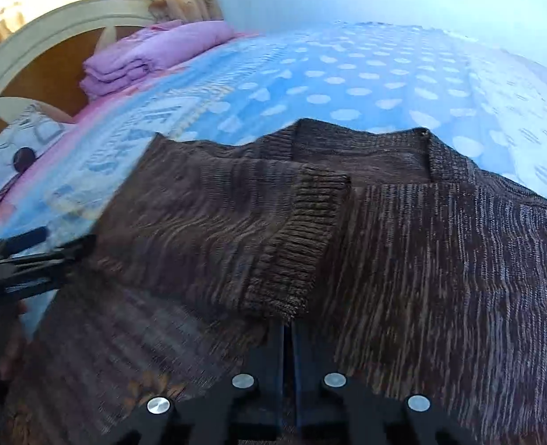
- how much farther point <57, 253> is than point <260, 263>: 41 mm
- point <115, 390> distance from viewpoint: 113 mm
- point <115, 175> distance from lens: 292 mm
- real distance point <346, 290> to point <219, 372>: 70 mm
- point <219, 372> depth (from camera): 110 mm
- camera-to-point <346, 290> distance: 119 mm
- distance between point <260, 263> and point <57, 253>: 170 mm
